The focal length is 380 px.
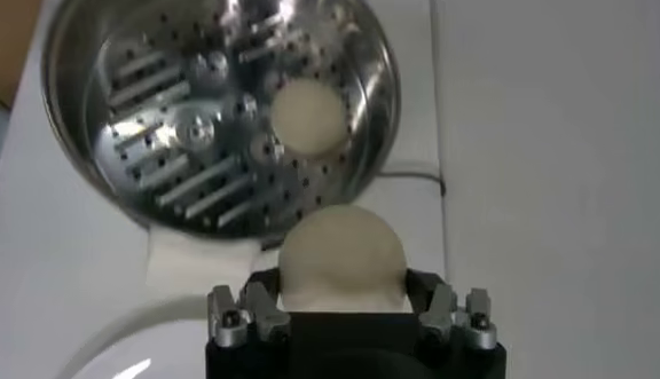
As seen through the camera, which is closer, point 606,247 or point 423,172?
point 606,247

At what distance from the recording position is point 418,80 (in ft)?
2.096

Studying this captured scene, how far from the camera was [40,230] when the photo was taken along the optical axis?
17.44 inches

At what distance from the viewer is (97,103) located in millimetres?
347

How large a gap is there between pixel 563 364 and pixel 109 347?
480 millimetres

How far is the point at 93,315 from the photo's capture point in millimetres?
434

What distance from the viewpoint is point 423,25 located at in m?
0.673

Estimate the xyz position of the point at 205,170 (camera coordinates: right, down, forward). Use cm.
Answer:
(-12.0, -1.9, 36.1)

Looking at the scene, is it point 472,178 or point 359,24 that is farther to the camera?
point 472,178

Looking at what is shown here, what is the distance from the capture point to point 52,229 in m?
0.446

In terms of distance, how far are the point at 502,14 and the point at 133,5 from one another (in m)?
0.446

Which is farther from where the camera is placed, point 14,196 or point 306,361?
point 14,196

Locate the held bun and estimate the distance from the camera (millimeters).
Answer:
(340, 249), 226 millimeters

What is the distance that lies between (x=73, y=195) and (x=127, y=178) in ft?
0.607

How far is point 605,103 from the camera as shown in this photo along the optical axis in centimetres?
33.9

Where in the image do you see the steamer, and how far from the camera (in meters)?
[127,46], 0.372 meters

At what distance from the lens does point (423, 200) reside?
57.3 cm

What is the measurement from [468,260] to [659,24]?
1.042ft

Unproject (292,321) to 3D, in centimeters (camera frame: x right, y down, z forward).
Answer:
(-1.6, 5.5, 15.7)
